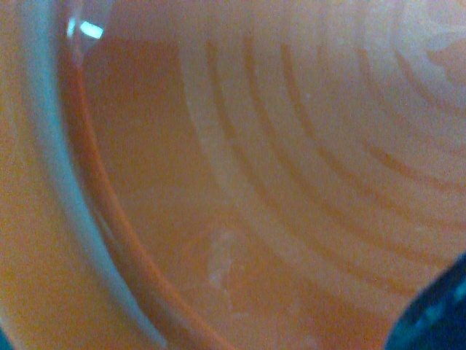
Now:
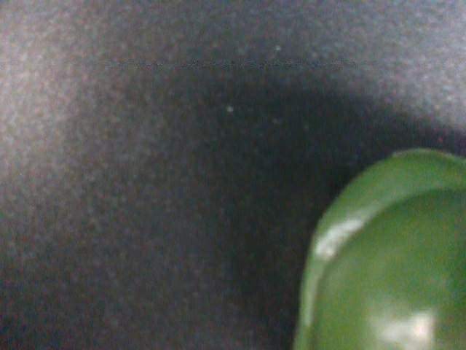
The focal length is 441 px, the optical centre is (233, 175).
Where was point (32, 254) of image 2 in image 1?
out of view
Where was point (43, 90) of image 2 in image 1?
out of view
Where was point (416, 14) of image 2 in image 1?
out of view
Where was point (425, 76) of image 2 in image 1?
out of view
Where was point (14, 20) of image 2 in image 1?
out of view
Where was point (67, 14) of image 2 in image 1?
out of view
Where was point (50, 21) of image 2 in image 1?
out of view
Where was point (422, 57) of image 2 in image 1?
out of view
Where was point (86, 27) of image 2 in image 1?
out of view
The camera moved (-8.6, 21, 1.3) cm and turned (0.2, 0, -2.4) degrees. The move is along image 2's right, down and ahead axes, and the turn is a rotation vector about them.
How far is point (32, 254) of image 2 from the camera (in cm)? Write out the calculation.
Match in image 1: out of view, so can't triangulate
Depth: about 7.6 cm
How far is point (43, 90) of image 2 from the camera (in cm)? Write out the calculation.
Match in image 1: out of view, so can't triangulate
Depth: about 7.6 cm
